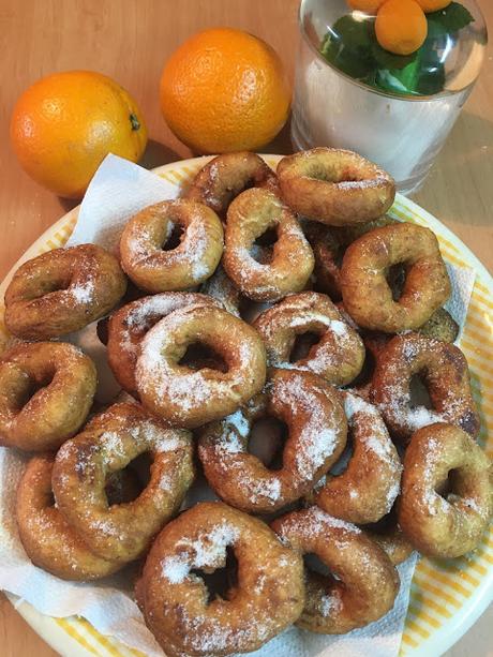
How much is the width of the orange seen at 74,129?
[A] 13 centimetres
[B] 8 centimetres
B
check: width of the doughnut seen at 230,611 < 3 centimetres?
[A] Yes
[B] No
B
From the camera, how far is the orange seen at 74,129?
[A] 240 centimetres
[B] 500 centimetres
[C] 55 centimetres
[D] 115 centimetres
C
